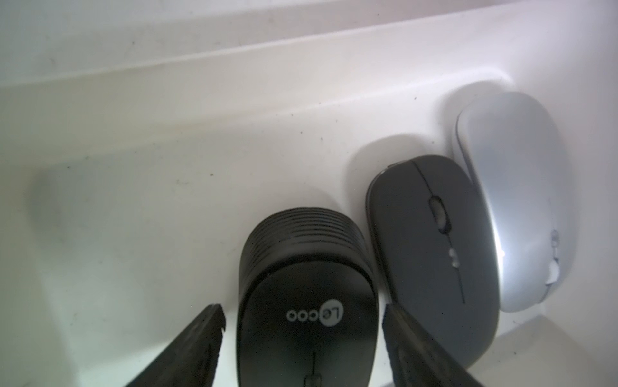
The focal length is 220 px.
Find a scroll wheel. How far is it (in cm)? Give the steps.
Location: (441, 216)
Endpoints: (432, 196), (447, 232)
Size in pixels = √((447 − 432)² + (232 − 196)²) = 39 px
Physical size ≈ 1.7 cm
Distance from the camera = focal length × physical size ÷ size in pixels = 220 × 1.7 ÷ 39 = 9.6 cm
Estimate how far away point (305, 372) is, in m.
0.083
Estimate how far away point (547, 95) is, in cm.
12.6
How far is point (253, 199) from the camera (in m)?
0.103
